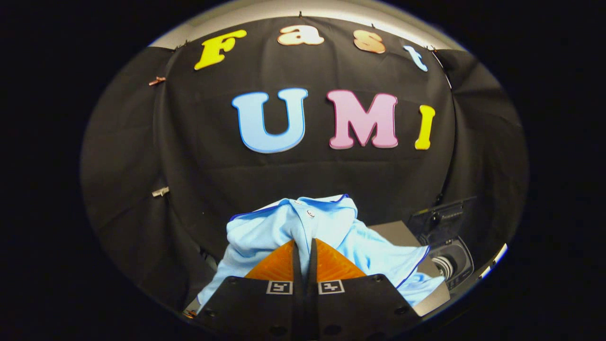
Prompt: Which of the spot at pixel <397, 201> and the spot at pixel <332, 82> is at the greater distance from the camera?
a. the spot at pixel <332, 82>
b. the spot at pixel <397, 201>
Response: b

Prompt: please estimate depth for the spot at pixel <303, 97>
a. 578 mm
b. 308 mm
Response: a

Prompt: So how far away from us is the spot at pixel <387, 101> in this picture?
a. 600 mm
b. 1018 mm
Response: a

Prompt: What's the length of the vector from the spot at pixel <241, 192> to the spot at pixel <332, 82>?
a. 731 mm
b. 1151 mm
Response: a

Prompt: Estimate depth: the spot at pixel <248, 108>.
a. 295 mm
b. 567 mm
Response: b

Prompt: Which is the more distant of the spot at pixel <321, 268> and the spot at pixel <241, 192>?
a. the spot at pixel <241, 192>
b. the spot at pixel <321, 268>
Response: a

